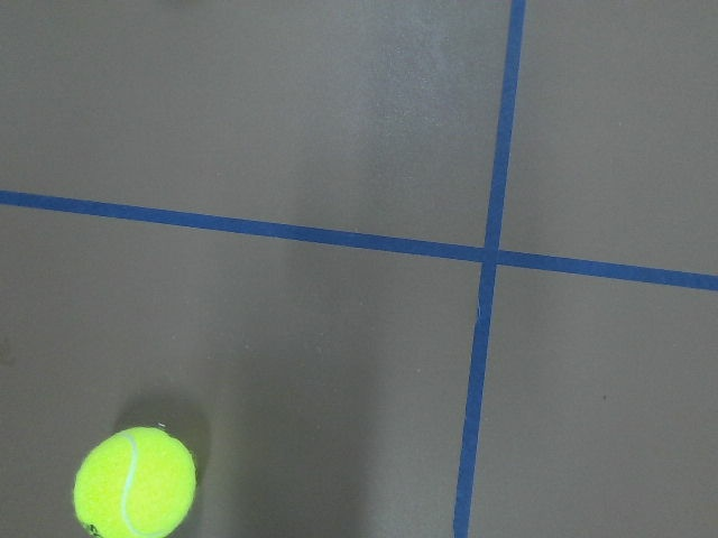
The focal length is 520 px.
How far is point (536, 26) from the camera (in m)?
0.370
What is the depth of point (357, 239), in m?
0.362
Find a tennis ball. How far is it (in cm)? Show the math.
Pixel: (135, 491)
Edge pixels: (74, 481), (196, 481)
Apparent span = 196 - 74 = 122 px
Actual span ≈ 6.9 cm
Distance from the camera = focal length · actual span / apparent span = 520 · 6.9 / 122 = 29.4 cm
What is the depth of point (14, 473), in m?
0.359
